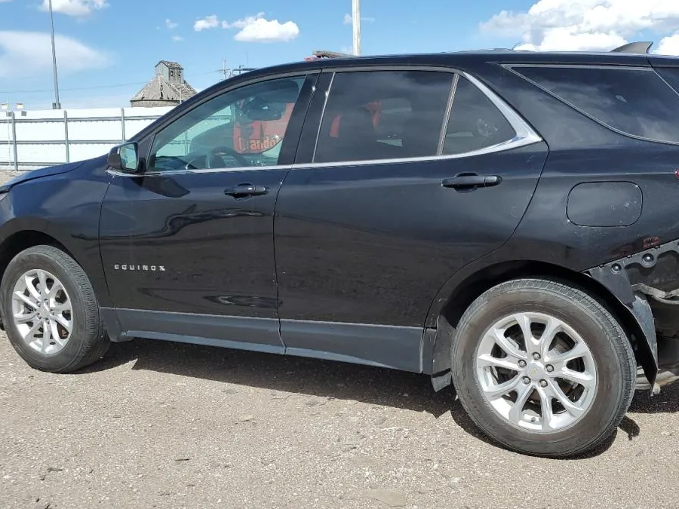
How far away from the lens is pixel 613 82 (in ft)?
10.9

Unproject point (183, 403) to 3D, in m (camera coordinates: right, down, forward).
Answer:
(-0.87, 0.84, 4.24)

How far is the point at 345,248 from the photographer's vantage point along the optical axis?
3.67 metres

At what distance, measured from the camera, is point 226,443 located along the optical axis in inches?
144

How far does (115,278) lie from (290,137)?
4.52 ft

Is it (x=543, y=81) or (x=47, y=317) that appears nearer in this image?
(x=543, y=81)

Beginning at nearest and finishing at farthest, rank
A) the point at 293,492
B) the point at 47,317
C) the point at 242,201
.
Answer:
the point at 293,492
the point at 242,201
the point at 47,317

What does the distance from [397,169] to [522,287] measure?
0.83 metres

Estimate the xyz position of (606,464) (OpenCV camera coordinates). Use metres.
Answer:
(1.21, 0.96, 3.30)

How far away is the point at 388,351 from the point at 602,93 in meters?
1.58

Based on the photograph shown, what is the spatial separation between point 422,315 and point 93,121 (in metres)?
24.8

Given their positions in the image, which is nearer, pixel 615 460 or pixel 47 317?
pixel 615 460

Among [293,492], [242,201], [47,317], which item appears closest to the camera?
[293,492]

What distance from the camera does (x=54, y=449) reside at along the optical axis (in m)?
3.65

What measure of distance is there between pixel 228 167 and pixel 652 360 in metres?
2.39

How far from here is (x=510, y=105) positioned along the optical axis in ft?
11.3

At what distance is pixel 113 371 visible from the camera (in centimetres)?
483

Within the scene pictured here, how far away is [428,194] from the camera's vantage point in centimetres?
345

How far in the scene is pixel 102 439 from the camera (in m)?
3.76

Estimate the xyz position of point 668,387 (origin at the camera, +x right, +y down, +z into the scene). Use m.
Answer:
(1.94, 0.79, 4.26)

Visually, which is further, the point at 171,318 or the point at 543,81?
the point at 171,318

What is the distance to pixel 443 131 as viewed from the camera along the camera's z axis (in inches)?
140

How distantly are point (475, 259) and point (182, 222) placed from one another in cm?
169
